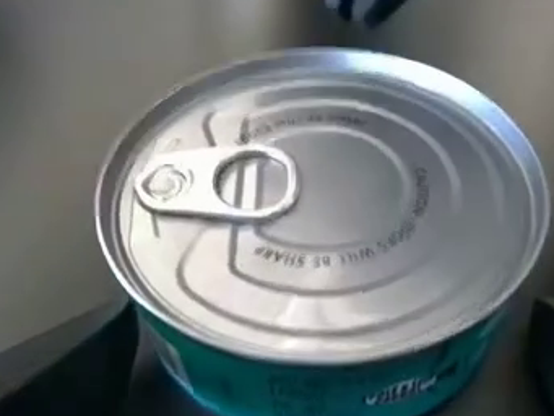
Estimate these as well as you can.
Input: How far apart sideways are the gripper tips and the skipjack tuna can @ (322, 189), and in what direction? [m] Tell me briefly.
Output: 0.004 metres to the left, roughly.
